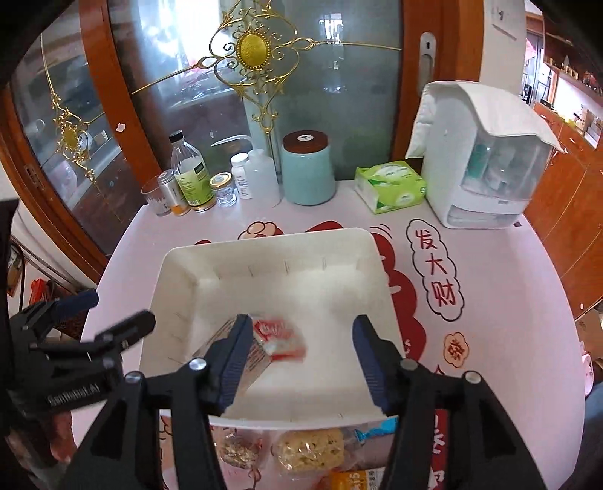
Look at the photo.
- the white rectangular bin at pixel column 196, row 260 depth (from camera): 13.6 in
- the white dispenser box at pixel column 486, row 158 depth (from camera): 11.0 in
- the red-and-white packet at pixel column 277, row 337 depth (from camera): 12.5 in
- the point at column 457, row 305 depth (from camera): 12.5 in
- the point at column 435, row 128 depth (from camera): 13.4 in
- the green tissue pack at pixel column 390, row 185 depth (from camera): 16.1 in
